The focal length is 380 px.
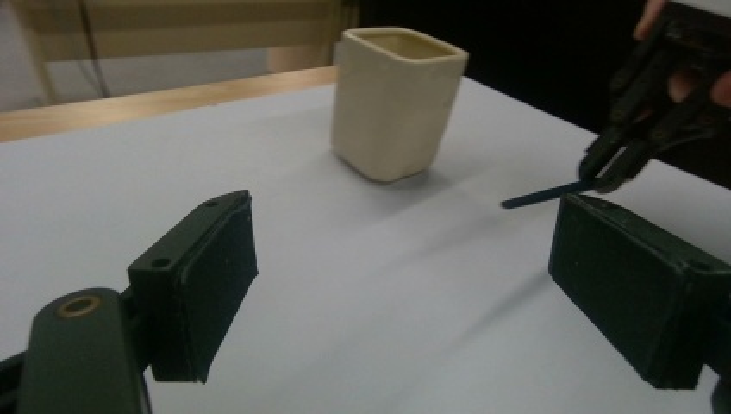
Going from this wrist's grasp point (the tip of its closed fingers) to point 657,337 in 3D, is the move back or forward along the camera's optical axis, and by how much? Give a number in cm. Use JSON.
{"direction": "back", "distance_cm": 4.1}

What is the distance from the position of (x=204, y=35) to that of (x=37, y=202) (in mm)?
1497

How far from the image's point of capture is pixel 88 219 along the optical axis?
0.800 feet

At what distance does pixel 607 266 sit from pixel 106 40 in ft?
5.40

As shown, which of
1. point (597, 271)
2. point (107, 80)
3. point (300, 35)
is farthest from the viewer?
point (300, 35)

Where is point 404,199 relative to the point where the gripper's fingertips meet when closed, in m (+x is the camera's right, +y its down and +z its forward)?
(0.023, -0.009, 0.207)

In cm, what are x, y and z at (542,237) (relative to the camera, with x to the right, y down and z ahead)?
(14.6, 2.5, 30.8)

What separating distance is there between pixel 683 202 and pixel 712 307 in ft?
1.39

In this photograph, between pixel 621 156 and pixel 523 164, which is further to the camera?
pixel 523 164

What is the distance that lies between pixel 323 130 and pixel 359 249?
0.17m

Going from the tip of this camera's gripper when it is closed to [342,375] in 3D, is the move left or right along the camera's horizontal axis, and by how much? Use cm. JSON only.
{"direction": "left", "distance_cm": 2.2}

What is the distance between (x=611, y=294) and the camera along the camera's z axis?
83mm

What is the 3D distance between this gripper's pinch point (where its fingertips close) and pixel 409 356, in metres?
0.12

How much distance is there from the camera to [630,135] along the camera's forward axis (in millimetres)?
248

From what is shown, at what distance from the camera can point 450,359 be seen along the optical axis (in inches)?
8.15

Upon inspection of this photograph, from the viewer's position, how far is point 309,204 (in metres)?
0.29

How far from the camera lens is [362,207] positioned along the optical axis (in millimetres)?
300

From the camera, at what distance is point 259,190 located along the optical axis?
0.970 ft

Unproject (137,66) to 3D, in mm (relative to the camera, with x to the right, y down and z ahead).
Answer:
(-1013, -625, 1647)

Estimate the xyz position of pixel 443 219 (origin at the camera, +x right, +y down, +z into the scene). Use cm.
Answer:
(6.4, 1.0, 30.5)

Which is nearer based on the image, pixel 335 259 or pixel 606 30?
pixel 335 259

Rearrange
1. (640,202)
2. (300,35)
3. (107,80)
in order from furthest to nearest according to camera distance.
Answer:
(300,35) > (107,80) > (640,202)

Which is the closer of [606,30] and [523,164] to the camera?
[523,164]

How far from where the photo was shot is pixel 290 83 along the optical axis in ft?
1.72

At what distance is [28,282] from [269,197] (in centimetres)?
14.9

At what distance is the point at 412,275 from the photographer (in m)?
0.25
